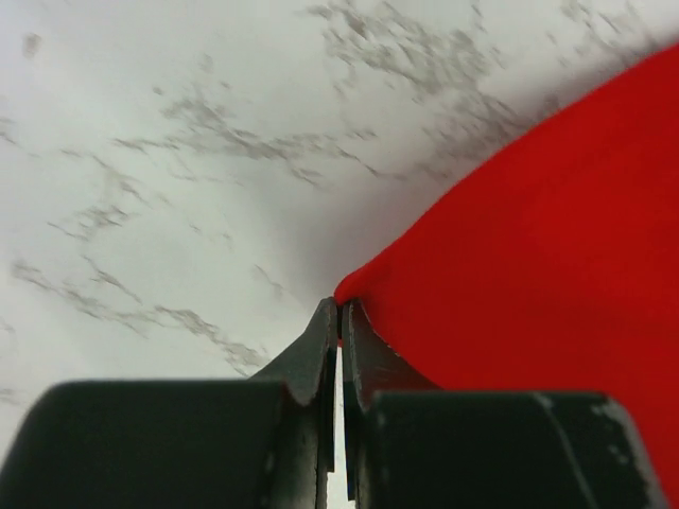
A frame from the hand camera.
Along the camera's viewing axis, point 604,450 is 1.2 in out.
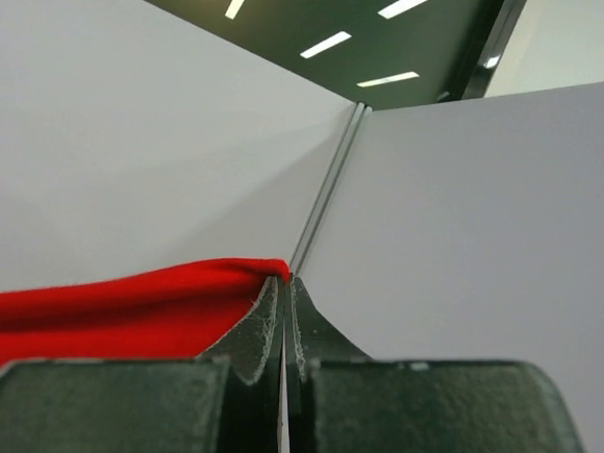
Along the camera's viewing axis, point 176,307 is 6.7 in out.
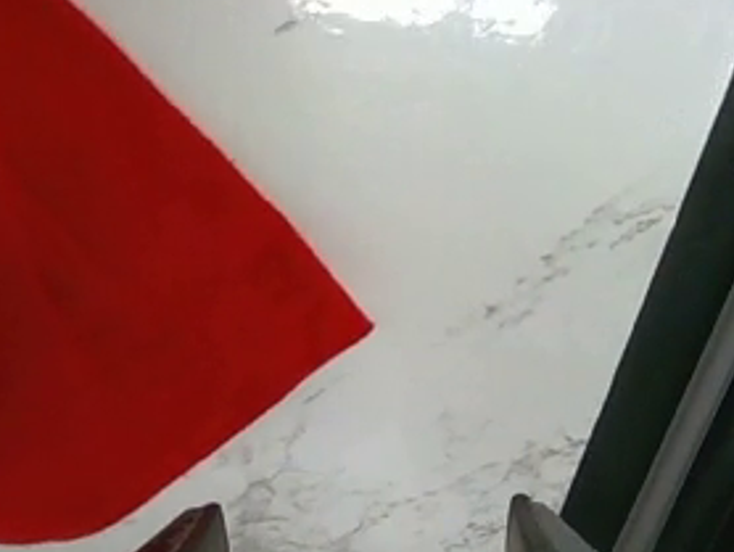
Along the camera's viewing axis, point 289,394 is 7.6 in out.
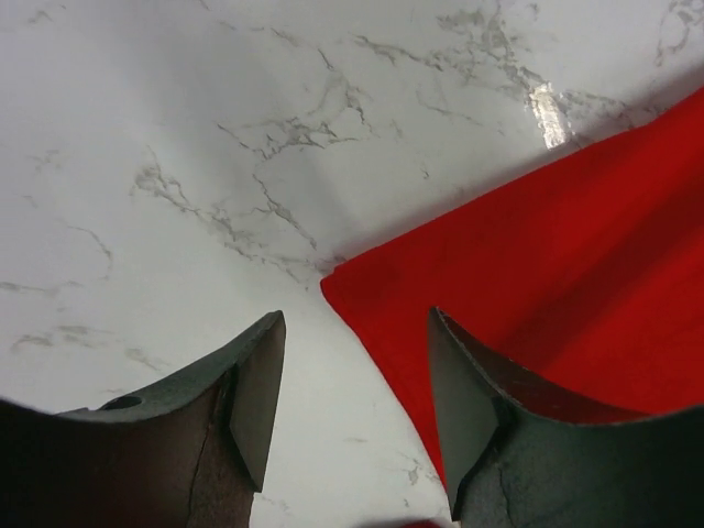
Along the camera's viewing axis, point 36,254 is 7.1 in out.
